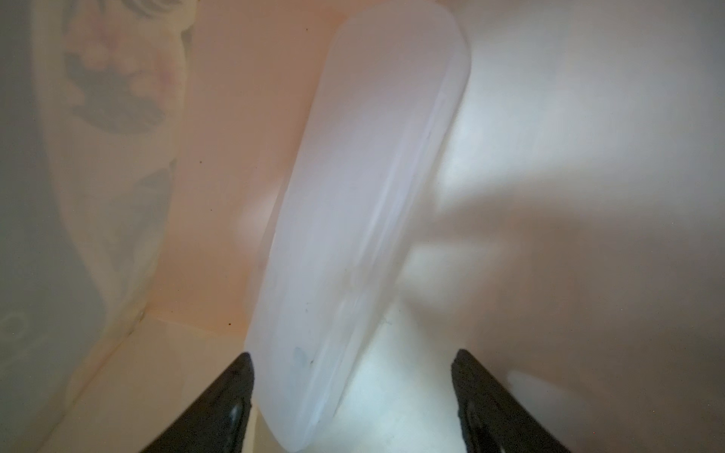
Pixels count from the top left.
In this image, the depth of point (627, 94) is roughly 6.8 cm.
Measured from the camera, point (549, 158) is 8.0 cm away.
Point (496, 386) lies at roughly 7.6 cm from the camera.
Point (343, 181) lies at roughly 13.3 cm from the camera.
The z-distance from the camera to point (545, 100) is 8.0 cm.
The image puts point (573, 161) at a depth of 7.7 cm.
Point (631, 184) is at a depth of 6.9 cm.
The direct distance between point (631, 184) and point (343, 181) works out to 10.4 cm.
